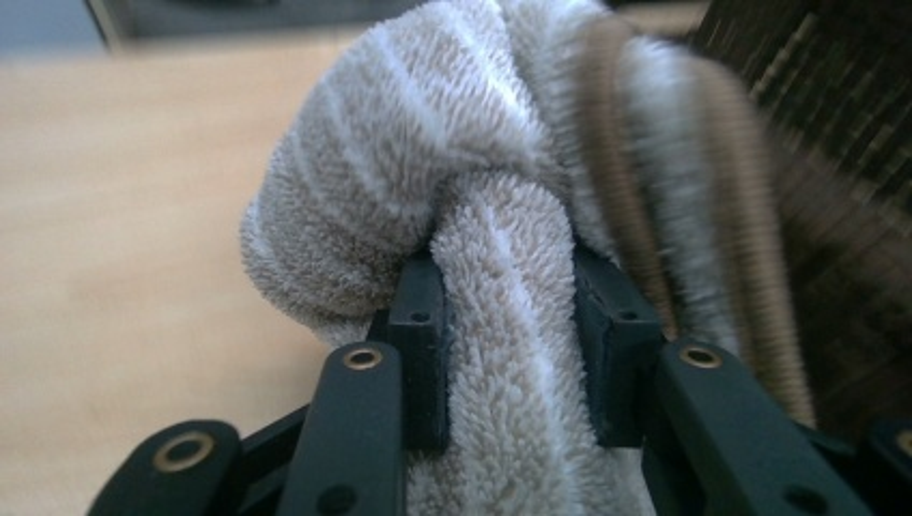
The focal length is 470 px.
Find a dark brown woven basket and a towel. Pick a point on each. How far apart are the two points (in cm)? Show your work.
Dark brown woven basket: pixel (818, 54), depth ~ 24.6 cm
Towel: pixel (429, 155), depth ~ 8.6 cm
Offset in the image plane ~ 21.8 cm
Depth offset = 24.6 - 8.6 = 16.0 cm
Total distance = sqrt(offset in the image plane**2 + depth offset**2) = sqrt(21.8**2 + 16.0**2) = 27.0 cm
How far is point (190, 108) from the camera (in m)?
0.268
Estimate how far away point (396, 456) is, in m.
0.053
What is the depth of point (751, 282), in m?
0.088
